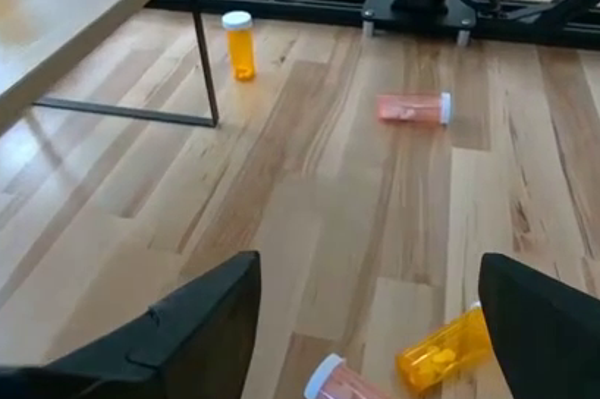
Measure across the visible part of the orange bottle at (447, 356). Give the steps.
Physical span ≈ 2.5 cm
Opposite edges: (434, 332), (457, 375)
Apparent span = √((457 − 434)² + (375 − 332)²) = 49 px
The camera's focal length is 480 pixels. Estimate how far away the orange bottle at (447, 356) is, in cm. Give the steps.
Distance = focal length × physical span / apparent span = 480 × 2.5 / 49 = 24.5 cm
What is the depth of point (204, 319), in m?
0.071
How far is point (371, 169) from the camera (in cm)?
38.4
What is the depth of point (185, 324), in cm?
6.9
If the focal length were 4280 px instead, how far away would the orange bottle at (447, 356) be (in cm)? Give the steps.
Distance = focal length × physical span / apparent span = 4280 × 2.5 / 49 = 218.4 cm
